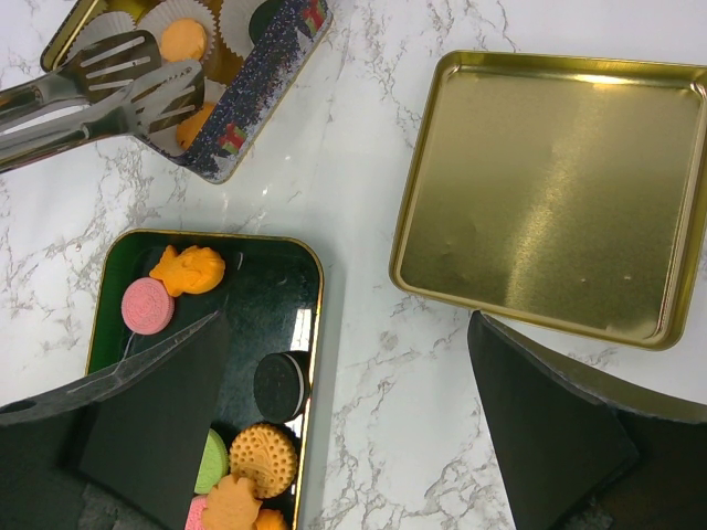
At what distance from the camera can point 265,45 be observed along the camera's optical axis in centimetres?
29.4

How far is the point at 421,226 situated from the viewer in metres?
0.296

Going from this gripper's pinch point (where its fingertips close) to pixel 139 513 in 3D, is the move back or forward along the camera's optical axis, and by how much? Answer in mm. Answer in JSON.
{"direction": "back", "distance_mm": 60}

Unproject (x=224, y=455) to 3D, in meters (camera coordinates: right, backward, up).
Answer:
(-0.087, -0.293, -0.129)

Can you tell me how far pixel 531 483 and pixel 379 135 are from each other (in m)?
0.266

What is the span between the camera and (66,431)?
6.7 cm

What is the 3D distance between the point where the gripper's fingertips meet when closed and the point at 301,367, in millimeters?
147

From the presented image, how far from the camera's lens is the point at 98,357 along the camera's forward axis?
13.02 inches

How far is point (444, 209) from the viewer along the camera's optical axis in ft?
0.966

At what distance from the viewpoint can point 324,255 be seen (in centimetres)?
31.7

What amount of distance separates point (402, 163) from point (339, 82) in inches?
3.37

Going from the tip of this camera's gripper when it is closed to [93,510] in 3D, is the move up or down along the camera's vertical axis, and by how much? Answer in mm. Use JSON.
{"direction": "down", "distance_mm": 21}

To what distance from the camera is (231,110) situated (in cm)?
30.0

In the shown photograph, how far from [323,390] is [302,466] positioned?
5.1 centimetres

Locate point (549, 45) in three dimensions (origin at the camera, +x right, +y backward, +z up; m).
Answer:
(0.138, -0.298, 0.153)

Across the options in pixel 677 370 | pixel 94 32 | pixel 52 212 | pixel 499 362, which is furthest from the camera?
pixel 52 212

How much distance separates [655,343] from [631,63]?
0.175 meters

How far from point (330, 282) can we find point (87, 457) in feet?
0.799

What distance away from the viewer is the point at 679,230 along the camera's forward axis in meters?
0.259

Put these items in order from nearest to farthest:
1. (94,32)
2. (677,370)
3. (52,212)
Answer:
(677,370)
(94,32)
(52,212)

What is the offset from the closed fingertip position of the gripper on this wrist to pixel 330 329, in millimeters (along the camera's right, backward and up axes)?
(-13, -159, -25)

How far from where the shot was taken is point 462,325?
286 millimetres

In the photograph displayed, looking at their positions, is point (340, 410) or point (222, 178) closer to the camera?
point (340, 410)

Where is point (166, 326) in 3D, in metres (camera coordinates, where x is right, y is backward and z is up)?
(-0.145, -0.337, -0.047)

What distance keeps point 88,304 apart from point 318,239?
0.209 m

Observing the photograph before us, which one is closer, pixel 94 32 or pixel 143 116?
pixel 143 116

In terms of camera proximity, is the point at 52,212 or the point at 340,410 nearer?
the point at 340,410
